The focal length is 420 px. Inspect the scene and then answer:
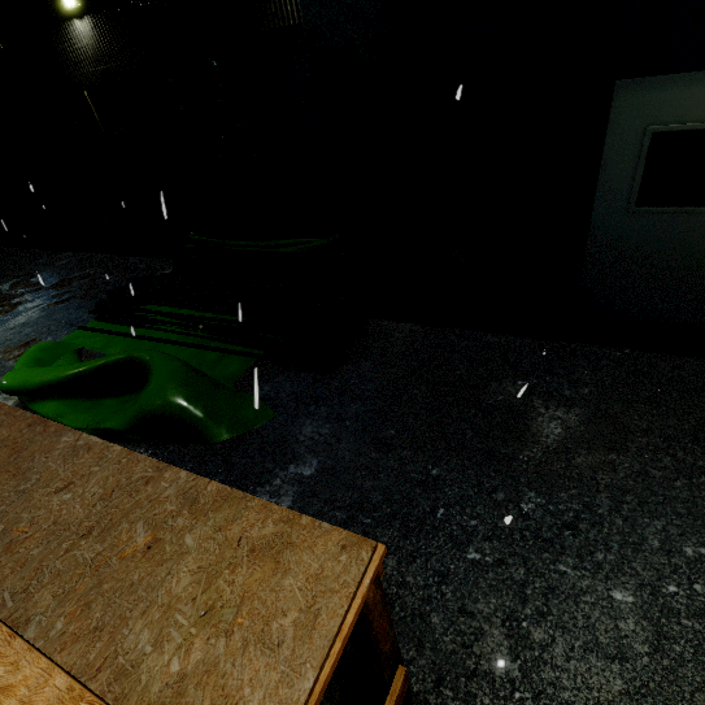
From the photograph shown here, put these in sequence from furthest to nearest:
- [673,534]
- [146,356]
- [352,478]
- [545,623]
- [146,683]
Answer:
[146,356] > [352,478] > [673,534] > [545,623] > [146,683]

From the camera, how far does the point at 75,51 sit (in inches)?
615

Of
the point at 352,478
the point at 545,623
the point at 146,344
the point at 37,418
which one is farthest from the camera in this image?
the point at 146,344

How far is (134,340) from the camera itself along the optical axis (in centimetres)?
667

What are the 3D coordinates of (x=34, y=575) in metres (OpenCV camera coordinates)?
(-1.19, 0.84, 1.58)

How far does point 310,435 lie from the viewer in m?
4.39

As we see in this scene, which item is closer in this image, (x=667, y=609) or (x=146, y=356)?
(x=667, y=609)

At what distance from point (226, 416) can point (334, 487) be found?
5.12ft

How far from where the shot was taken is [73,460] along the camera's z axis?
6.81 ft

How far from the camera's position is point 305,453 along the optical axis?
165 inches

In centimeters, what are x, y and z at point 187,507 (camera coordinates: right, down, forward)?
(-67, 64, 172)

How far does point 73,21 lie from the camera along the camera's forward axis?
49.1ft

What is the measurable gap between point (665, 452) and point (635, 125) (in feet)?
9.89

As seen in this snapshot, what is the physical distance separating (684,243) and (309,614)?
16.3 ft

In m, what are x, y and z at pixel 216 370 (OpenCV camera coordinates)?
(-1.80, 0.26, 5.61)

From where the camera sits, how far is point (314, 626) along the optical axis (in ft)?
4.10

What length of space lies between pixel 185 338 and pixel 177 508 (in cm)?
507

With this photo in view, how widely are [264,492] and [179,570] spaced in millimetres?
2470

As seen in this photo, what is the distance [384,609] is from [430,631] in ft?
4.46

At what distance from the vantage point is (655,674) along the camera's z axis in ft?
7.45

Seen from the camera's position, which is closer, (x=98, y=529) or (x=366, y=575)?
(x=366, y=575)

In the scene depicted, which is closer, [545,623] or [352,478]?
[545,623]

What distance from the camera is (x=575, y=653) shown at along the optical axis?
243cm
